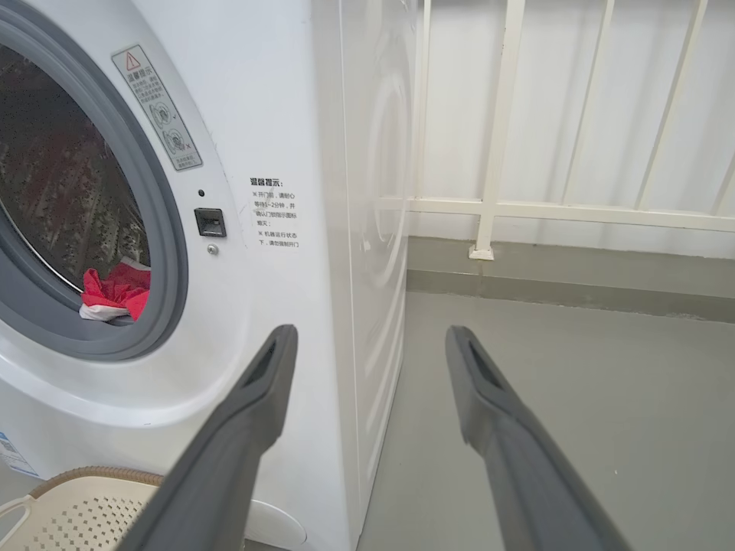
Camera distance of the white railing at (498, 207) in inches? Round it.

47 inches or so.

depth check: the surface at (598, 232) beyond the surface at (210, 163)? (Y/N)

Y

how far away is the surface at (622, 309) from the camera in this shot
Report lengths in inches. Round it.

Around 41 inches.

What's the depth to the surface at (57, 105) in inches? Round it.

It's roughly 23 inches from the lens.

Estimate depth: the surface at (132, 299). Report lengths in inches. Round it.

Its depth is about 17 inches.

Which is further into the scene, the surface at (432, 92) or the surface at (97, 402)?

It's the surface at (432, 92).

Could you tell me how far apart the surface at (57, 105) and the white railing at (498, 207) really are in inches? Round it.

Straight line: 42 inches.

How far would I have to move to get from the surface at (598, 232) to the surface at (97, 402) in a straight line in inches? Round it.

My estimate is 55 inches.

